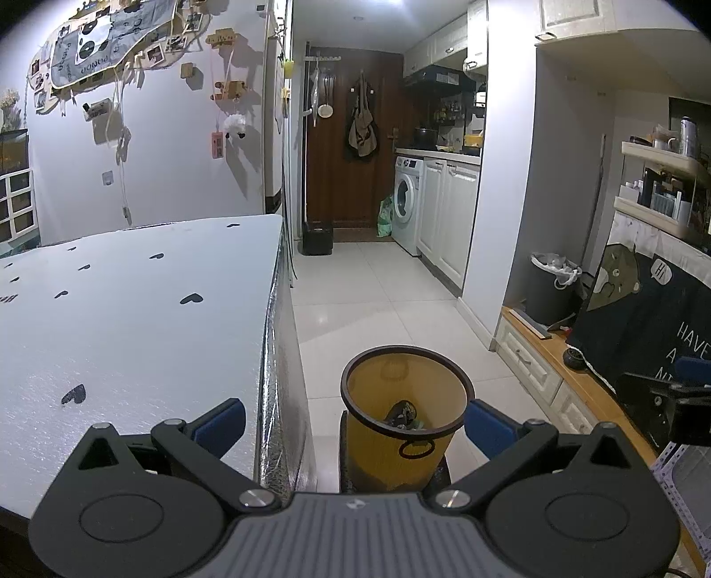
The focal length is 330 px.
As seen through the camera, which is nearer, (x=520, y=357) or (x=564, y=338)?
(x=564, y=338)

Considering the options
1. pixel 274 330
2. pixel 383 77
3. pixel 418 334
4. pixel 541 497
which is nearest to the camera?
pixel 541 497

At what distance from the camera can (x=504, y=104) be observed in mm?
1199

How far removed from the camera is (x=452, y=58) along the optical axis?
175.5cm

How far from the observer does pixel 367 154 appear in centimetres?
298.4

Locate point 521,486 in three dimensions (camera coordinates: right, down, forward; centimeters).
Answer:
(3.6, 3.5, 5.8)

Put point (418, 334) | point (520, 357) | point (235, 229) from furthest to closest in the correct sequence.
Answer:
point (418, 334)
point (520, 357)
point (235, 229)

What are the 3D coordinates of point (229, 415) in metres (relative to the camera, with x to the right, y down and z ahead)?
(-0.051, 0.037, 0.125)

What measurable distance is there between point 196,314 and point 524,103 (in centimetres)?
149.1

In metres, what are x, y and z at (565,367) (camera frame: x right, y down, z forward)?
(0.799, 0.162, 1.072)

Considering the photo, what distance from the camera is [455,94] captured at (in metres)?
2.410

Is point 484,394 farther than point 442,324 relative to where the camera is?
No

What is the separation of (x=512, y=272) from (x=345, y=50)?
2769mm

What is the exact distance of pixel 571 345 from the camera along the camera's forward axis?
110.2 cm

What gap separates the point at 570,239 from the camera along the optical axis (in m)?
1.290

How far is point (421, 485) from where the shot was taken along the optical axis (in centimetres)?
63.1

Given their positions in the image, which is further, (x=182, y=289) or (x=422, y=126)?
(x=422, y=126)

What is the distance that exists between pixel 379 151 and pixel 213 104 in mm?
2396

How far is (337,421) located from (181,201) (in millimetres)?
1025

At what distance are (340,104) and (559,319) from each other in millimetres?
2748

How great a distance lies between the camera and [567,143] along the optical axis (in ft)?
3.505

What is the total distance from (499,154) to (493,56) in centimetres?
56.6

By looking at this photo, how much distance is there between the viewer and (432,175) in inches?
86.37
